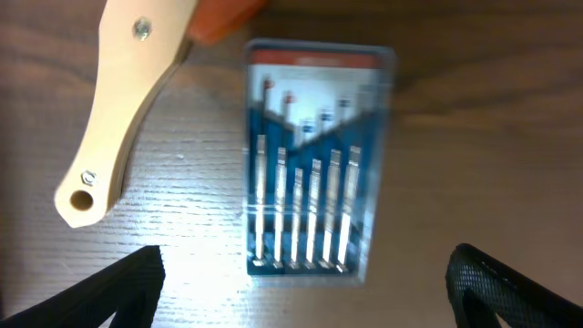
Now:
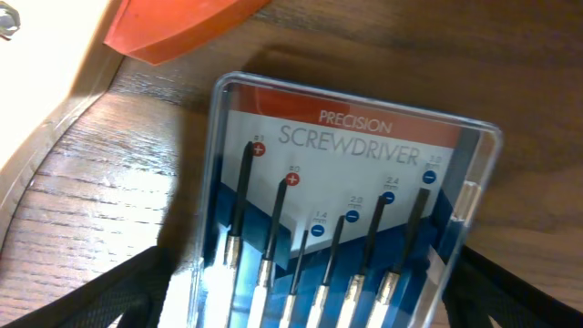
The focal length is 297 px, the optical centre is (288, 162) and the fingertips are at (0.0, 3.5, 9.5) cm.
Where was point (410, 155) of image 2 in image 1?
[349, 76]
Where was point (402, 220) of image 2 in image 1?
[352, 115]
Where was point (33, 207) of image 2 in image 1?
[142, 141]
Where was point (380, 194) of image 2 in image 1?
[338, 102]
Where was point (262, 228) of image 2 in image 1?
[277, 130]
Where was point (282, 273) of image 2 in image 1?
[292, 154]
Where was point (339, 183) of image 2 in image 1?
[314, 98]
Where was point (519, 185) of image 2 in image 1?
[417, 87]
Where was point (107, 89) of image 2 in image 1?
[181, 63]
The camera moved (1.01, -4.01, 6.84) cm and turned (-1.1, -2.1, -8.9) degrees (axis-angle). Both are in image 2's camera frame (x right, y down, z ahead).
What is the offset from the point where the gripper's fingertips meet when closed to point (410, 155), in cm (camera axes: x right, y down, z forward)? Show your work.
Same point in image 1: (349, 76)
Lens distortion: small
Corrected for the turn = (349, 76) rotated by (1.1, 2.1, 8.9) degrees = (374, 80)
Disparity in y = 80 - 155 = -75 px
Pixels from centre = 80 - 162 = -82 px
Depth = (focal length * move down - pixels from centre * move ahead) / disparity = (297 * (-4.01) - (-82) * 6.84) / (-75) = (-1190.97 - (-560.88)) / (-75) = -630.09 / (-75) = 8.4 cm
Right of the camera = (x - centre x) * depth / focal length = (410 - 288) * 8.4 / 297 = 3.5 cm
Down from the camera = (y - centre y) * depth / focal length = (155 - 162) * 8.4 / 297 = -0.2 cm
From the fingertips = (right, down, depth) - fingertips = (3.5, -0.2, 8.4) - (0.0, 3.5, 9.5) = (3.5, -3.7, -1.1) cm
Between the fingers? no
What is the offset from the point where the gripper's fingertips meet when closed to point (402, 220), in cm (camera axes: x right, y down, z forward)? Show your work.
Same point in image 1: (352, 115)
Lens distortion: small
Corrected for the turn = (352, 115) rotated by (1.1, 2.1, 8.9) degrees = (371, 120)
Disparity in y = 120 - 220 = -100 px
Pixels from centre = 120 - 162 = -42 px
Depth = (focal length * move down - pixels from centre * move ahead) / disparity = (297 * (-4.01) - (-42) * 6.84) / (-100) = (-1190.97 - (-287.28)) / (-100) = -903.69 / (-100) = 9.0 cm
Right of the camera = (x - centre x) * depth / focal length = (402 - 288) * 9.0 / 297 = 3.5 cm
Down from the camera = (y - centre y) * depth / focal length = (220 - 162) * 9.0 / 297 = 1.8 cm
From the fingertips = (right, down, depth) - fingertips = (3.5, 1.8, 9.0) - (0.0, 3.5, 9.5) = (3.5, -1.7, -0.5) cm
Between the fingers? maybe
